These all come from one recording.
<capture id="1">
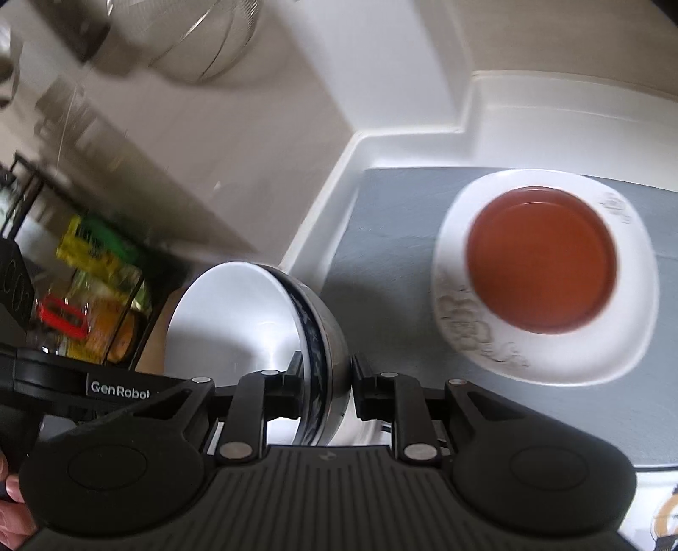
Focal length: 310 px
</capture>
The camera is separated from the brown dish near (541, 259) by 9.3 in.
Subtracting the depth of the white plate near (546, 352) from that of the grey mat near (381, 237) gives 5.4 in.
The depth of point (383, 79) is 11.8 in.
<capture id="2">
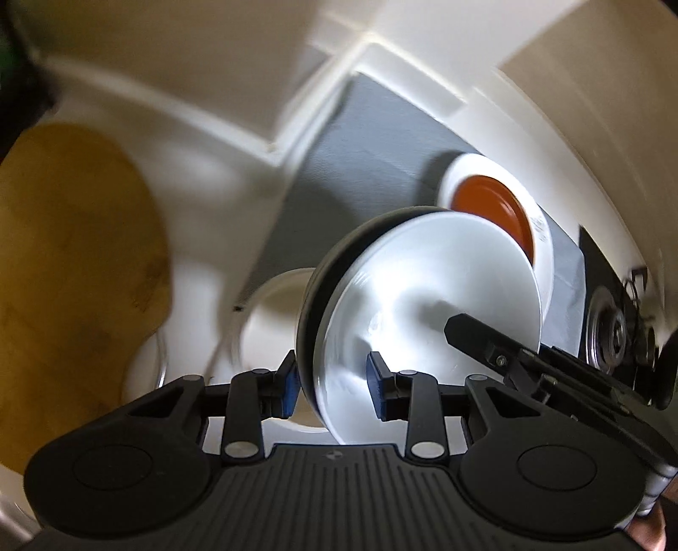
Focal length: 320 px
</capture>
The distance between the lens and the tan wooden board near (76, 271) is 8.1 in.
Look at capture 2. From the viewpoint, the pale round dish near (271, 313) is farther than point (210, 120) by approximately 1.8 in.
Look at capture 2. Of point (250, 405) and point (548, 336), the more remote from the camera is point (548, 336).
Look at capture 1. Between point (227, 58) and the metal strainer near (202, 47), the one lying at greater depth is point (227, 58).
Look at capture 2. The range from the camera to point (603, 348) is 16.7 in.
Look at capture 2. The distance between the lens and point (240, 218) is 10.5 in.
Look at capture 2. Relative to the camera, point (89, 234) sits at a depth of 8.3 in.
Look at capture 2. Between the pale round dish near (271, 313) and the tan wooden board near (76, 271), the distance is 7.0 in.
